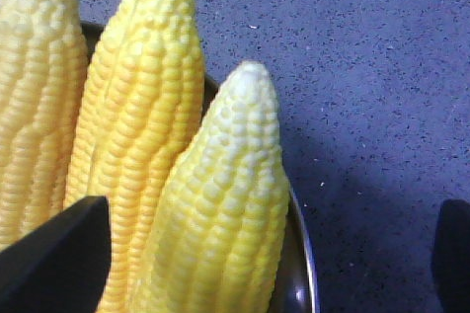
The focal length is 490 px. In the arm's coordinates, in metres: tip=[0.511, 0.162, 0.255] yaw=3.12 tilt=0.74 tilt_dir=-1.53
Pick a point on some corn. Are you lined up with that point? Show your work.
Corn: at (199, 302)
Spot straight below the gripper: (282, 251)
Error right in the image ≈ -0.026 m
Error up in the image ≈ -0.016 m
Image right, in the arm's axes = (cos(yaw), sin(yaw)) = (cos(3.12), sin(3.12)) = (-1.000, 0.022)
Image up, in the arm's axes = (-sin(yaw), cos(yaw)) = (-0.022, -1.000)
Move = error right × image right + error up × image up = -0.026 × (-1.000, 0.022) + (-0.016) × (-0.022, -1.000) = (0.026, 0.015) m
Goal = tip + move = (0.511, 0.162) + (0.026, 0.015) = (0.537, 0.177) m
Length of the move = √(0.026² + 0.015²) = 0.030 m
Lined up (within 0.02 m)? 0.030 ≥ 0.02, so no
